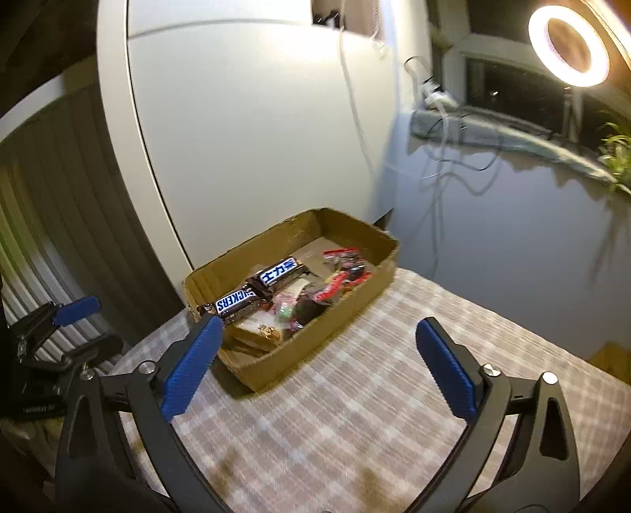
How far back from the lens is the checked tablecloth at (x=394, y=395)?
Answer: 20.7 cm
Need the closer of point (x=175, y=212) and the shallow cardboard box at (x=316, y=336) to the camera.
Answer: the shallow cardboard box at (x=316, y=336)
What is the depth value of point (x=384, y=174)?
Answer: 64.9 cm
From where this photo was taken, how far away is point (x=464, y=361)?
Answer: 6.8 cm
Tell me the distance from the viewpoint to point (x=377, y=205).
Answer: 68.6 cm
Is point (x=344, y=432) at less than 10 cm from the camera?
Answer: no
